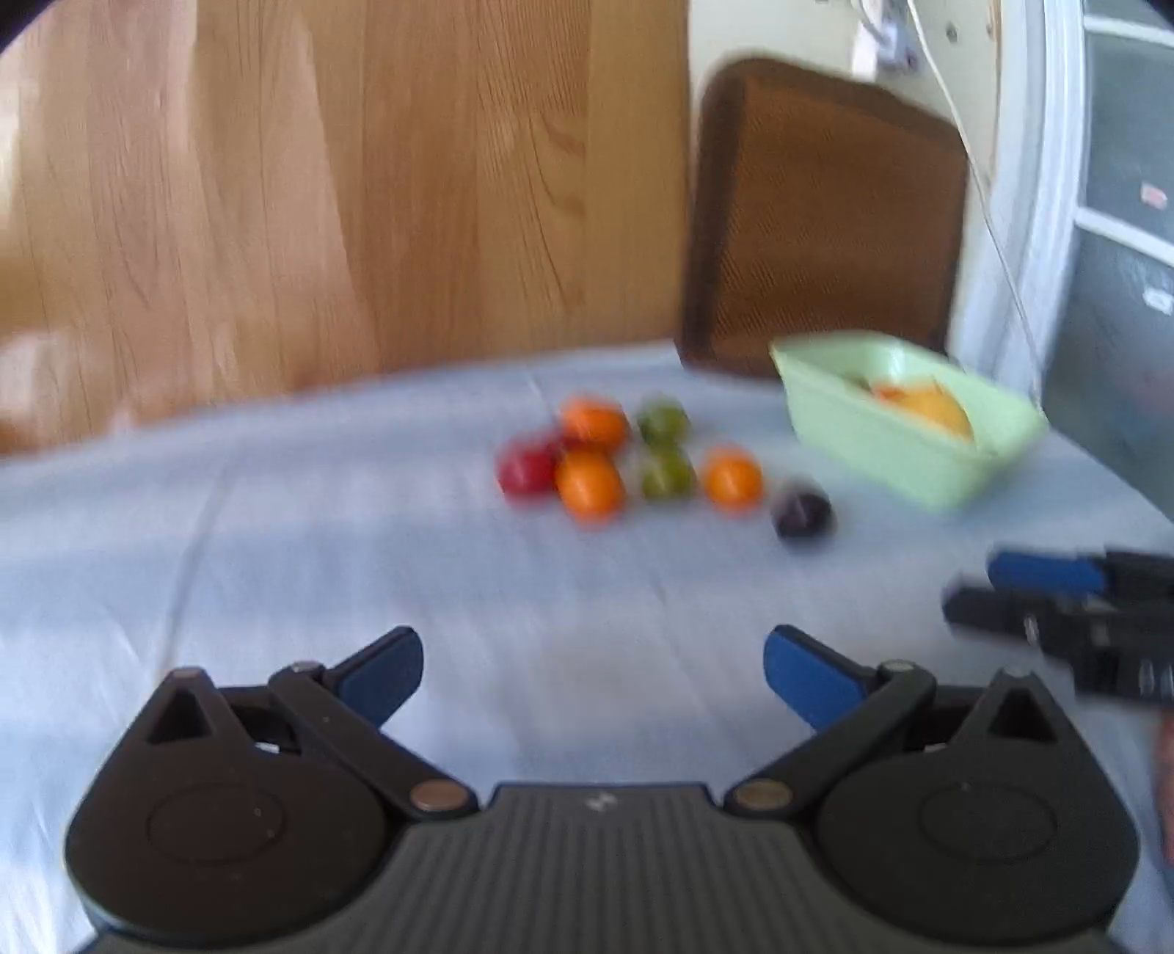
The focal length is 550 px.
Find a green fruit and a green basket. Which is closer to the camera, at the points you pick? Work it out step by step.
Green fruit: at (662, 422), depth ~ 31.8 cm
Green basket: at (882, 442), depth ~ 28.4 cm
Comparison: 28.4 < 31.8
Closer to the camera: green basket
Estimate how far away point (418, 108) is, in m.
0.327
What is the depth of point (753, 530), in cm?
25.9
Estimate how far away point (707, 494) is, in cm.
26.9
